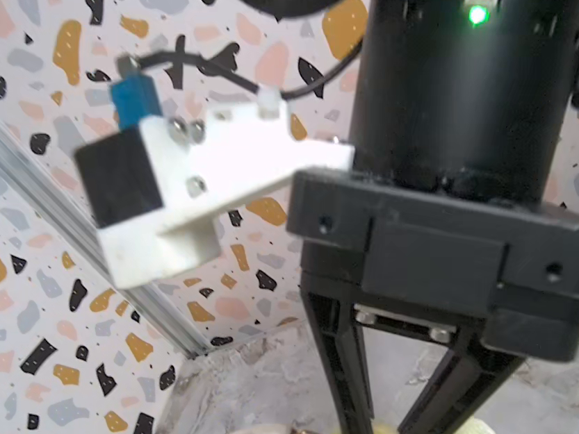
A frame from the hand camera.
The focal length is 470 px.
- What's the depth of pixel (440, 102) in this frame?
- Roughly 4.3 in from the viewpoint.
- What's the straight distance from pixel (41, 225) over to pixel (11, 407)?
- Roughly 9.7 in.
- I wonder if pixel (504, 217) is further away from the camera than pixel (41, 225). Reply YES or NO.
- NO.
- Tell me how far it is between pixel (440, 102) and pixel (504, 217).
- It's about 1.3 in.
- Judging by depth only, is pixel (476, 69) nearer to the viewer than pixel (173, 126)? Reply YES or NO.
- YES.
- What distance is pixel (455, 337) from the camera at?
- Pixel (455, 337) sits about 4.8 in away.
